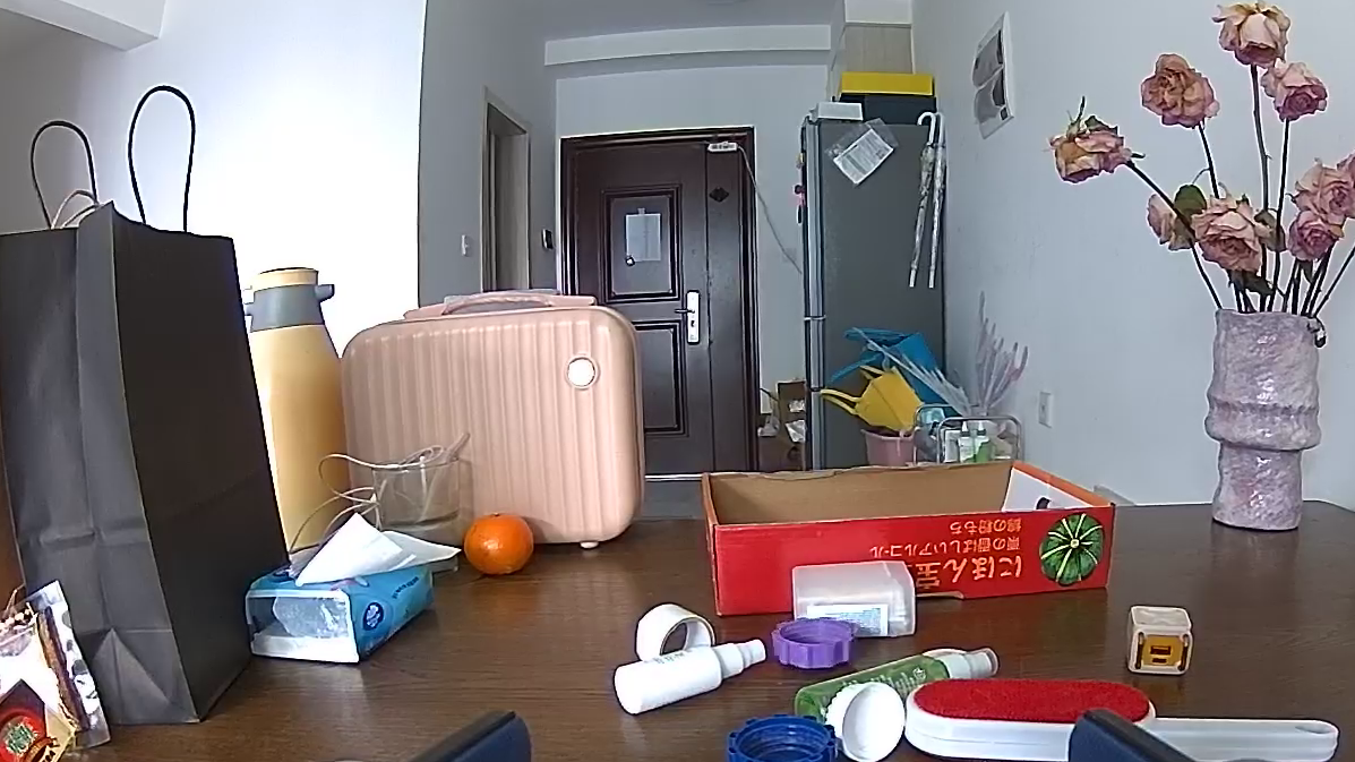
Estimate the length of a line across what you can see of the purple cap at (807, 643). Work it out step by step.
Physical size ~ 5.1 cm
Opposite edges: (771, 643), (852, 643)
Size in pixels = 852 - 771 = 81 px
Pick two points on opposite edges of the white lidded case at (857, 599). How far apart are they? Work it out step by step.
Physical size ~ 8.4 cm
Opposite edges: (791, 599), (915, 599)
Size in pixels = 915 - 791 = 124 px
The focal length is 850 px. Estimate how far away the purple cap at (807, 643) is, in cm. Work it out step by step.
Depth = focal length * physical size / size in pixels = 850 * 5.1 / 81 = 53.5 cm
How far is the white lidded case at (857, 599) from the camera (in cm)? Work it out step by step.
Depth = focal length * physical size / size in pixels = 850 * 8.4 / 124 = 57.6 cm
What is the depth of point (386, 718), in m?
0.454
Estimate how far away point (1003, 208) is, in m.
2.464
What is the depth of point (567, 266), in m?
4.809
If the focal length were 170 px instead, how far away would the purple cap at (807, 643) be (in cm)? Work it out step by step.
Depth = focal length * physical size / size in pixels = 170 * 5.1 / 81 = 10.7 cm
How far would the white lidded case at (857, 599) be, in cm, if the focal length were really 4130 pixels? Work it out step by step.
Depth = focal length * physical size / size in pixels = 4130 * 8.4 / 124 = 279.8 cm
